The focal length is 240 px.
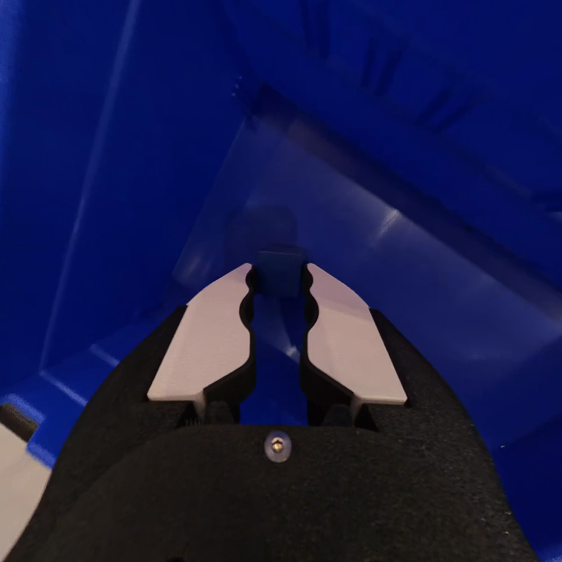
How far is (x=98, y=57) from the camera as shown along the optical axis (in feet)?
0.23

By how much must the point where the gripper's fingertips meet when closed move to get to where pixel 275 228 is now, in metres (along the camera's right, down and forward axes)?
(-0.002, -0.027, 0.010)

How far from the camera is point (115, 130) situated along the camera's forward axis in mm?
86

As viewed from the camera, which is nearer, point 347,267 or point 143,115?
point 143,115

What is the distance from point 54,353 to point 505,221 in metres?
0.23

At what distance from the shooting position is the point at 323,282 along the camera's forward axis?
0.362 ft

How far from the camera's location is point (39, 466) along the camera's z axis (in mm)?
1663

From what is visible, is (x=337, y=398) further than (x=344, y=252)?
No

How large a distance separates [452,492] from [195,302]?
0.09 meters

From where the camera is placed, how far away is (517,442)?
0.15m

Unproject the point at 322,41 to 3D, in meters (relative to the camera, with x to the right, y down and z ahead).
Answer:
(0.014, -0.079, 0.078)

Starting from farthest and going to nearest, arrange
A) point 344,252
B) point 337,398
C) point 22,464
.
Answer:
point 22,464
point 344,252
point 337,398

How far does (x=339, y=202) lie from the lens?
141mm

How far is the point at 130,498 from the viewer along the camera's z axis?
0.04 m

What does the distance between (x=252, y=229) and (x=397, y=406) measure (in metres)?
0.13

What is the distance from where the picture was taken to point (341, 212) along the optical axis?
14.3 cm

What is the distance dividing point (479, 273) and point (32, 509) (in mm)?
2629

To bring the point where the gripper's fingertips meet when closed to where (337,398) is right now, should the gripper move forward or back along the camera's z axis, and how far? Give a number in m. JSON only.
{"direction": "back", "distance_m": 0.078}

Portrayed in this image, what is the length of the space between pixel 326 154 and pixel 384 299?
9.5cm

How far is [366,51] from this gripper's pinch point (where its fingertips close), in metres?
0.10

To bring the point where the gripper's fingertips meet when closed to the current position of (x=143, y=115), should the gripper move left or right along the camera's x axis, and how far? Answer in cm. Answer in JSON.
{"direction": "left", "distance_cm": 5.2}

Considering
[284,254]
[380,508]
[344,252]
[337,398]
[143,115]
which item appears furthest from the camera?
[344,252]

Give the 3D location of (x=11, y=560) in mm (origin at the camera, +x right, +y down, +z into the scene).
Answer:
(-43, 45, 38)

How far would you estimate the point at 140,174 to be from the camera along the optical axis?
4.15 inches

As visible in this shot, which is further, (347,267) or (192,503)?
(347,267)

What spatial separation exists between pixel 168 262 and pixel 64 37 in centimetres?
11.9

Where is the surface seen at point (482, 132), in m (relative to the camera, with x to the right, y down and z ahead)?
(0.060, -0.044, 0.070)
